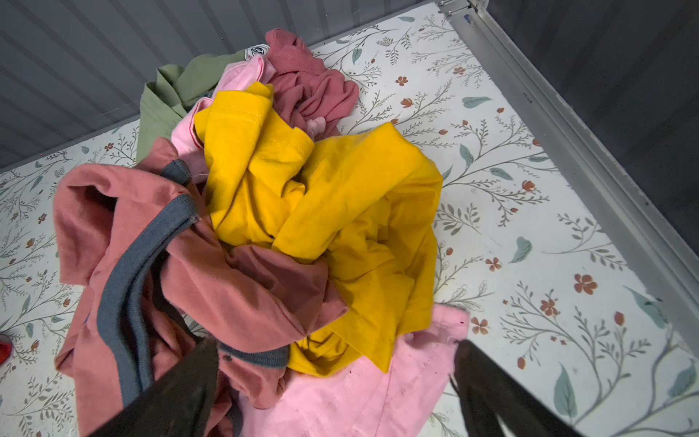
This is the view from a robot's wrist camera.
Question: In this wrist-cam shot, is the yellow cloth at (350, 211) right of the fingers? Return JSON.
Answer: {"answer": true}

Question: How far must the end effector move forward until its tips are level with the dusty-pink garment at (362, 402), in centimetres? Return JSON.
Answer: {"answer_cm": 5.2}

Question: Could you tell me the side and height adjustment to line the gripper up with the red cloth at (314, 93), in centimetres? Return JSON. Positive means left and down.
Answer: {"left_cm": 2.5, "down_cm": -7.4}

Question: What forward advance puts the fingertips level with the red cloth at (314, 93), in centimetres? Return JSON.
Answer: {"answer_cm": 27.6}

